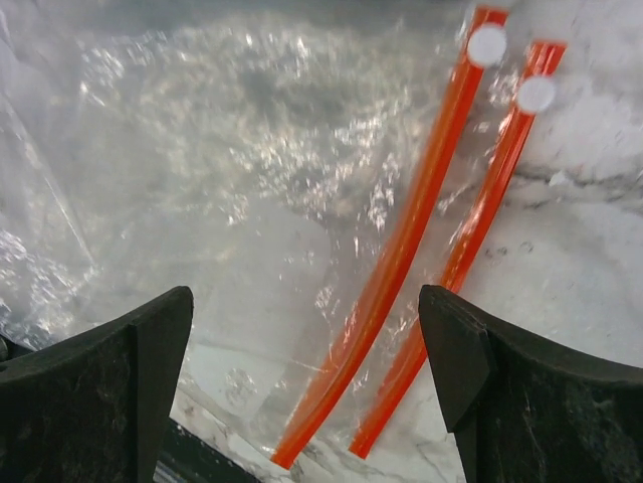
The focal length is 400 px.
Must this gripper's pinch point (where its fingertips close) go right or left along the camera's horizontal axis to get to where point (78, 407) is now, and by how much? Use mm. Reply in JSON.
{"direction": "left", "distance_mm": 42}

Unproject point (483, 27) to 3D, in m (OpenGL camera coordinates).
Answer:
(0.074, 0.099, -0.179)

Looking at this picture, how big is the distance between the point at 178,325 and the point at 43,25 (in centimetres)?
29.3

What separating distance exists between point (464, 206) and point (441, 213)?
0.013 metres

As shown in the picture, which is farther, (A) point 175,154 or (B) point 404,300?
(A) point 175,154

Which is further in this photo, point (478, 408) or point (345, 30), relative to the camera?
point (345, 30)

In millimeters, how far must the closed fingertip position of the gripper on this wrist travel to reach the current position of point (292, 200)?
113

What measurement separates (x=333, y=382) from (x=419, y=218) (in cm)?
13.3

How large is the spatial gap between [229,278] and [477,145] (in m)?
0.186

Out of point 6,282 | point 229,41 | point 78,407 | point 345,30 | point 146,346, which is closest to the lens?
point 78,407

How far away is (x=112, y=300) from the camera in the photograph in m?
0.343

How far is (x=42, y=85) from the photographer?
1.006 feet

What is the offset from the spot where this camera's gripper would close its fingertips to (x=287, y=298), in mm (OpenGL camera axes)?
(-18, -19, -124)

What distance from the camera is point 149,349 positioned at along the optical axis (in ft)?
0.358

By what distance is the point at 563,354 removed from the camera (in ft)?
0.265

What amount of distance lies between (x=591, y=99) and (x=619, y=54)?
2.0 centimetres

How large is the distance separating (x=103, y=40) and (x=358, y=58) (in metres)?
0.187

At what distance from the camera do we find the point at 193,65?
0.831 ft

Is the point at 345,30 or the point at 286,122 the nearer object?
the point at 345,30

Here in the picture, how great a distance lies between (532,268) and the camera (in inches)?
8.24

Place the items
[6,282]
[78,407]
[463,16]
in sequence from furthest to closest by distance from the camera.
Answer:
[6,282] → [463,16] → [78,407]

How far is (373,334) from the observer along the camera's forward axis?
0.250 metres

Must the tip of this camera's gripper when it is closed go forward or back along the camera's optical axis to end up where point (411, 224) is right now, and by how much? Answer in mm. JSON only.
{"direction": "forward", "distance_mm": 69}

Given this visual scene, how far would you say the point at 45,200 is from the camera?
34.2 centimetres

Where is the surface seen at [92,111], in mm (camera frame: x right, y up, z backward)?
(-173, 99, -295)

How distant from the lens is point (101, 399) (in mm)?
86

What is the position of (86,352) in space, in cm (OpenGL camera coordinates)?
(-5.1, -2.3, -8.4)
